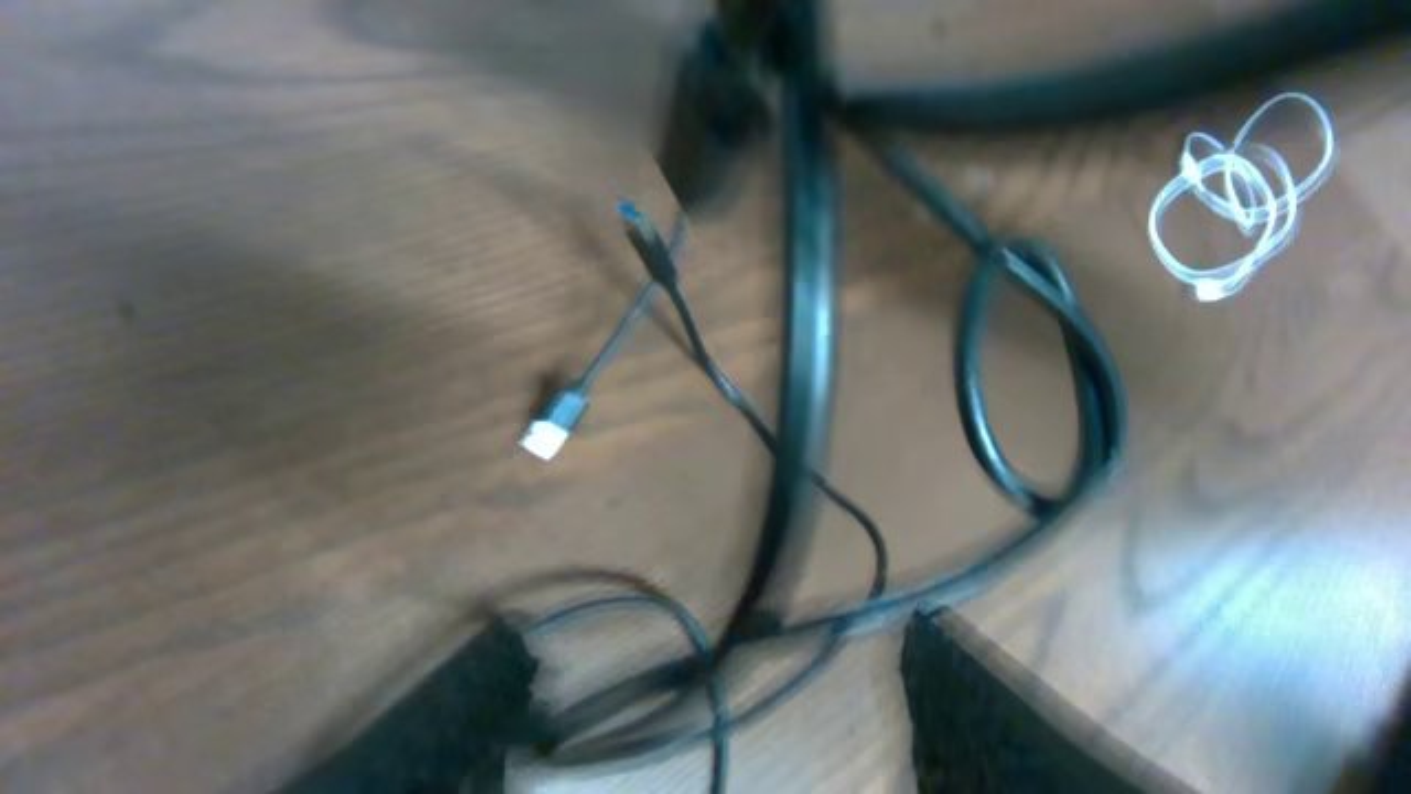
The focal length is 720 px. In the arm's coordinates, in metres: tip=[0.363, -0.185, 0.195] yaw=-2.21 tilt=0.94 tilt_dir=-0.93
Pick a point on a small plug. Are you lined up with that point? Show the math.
Small plug: pixel (552, 428)
Where the gripper would land if it went straight down: (507, 695)
Error right in the picture ≈ 0.006 m
Error up in the picture ≈ 0.106 m
Picture right, in the arm's axes = (cos(yaw), sin(yaw)) = (cos(-2.21), sin(-2.21)) = (-0.597, -0.803)
Picture up, in the arm's axes = (-sin(yaw), cos(yaw)) = (0.803, -0.597)
Move = error right × picture right + error up × picture up = 0.006 × (-0.597, -0.803) + 0.106 × (0.803, -0.597) = (0.082, -0.068) m
New position = tip + move = (0.363, -0.185) + (0.082, -0.068) = (0.445, -0.253) m
Length of the move = √(0.082² + (-0.068)²) = 0.107 m
Lined up (within 0.02 m)? 0.107 ≥ 0.02, so no
